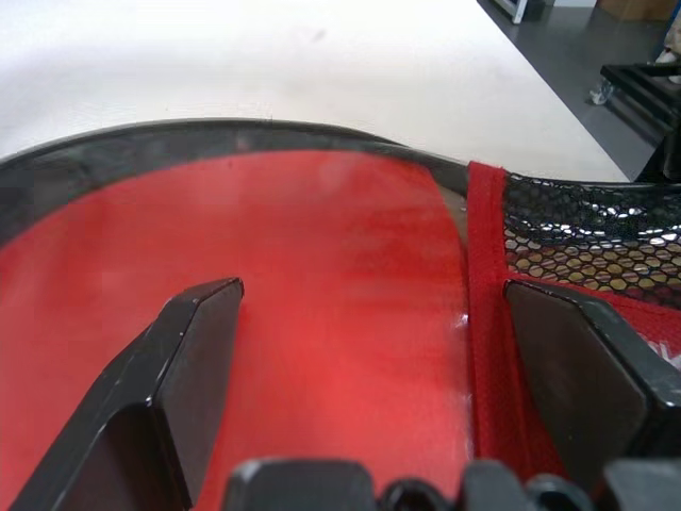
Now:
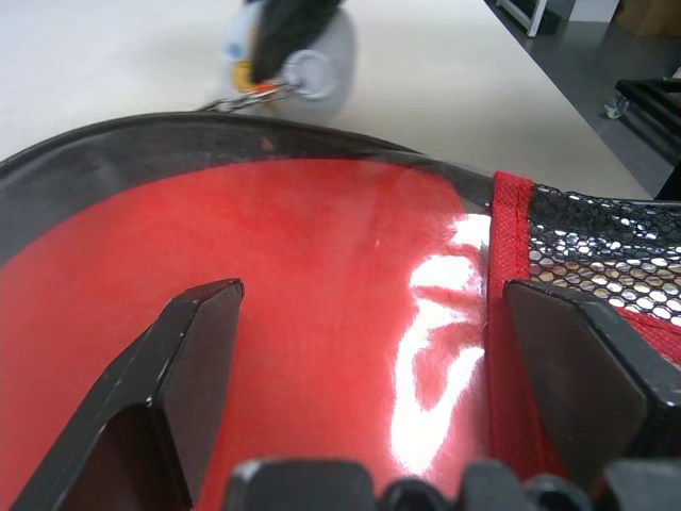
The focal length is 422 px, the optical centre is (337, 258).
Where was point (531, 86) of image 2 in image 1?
[515, 75]
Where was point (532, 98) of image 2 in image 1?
[516, 87]
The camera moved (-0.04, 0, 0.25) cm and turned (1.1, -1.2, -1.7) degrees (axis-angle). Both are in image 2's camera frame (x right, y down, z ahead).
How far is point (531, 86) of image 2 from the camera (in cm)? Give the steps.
Match in image 1: (515, 75)
Lens distortion: small
Corrected for the turn = (515, 75) rotated by (-1.1, 1.2, 1.7) degrees = (529, 88)
Shift in x = 529 - 531 = -2 px, too small to triangulate
Estimated depth ≈ 24.5 cm
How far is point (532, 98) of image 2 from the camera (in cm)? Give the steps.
Match in image 1: (516, 87)
Lens distortion: small
Corrected for the turn = (516, 87) rotated by (-1.1, 1.2, 1.7) degrees = (530, 100)
Shift in x = 530 - 532 = -2 px, too small to triangulate
Estimated depth ≈ 23.4 cm
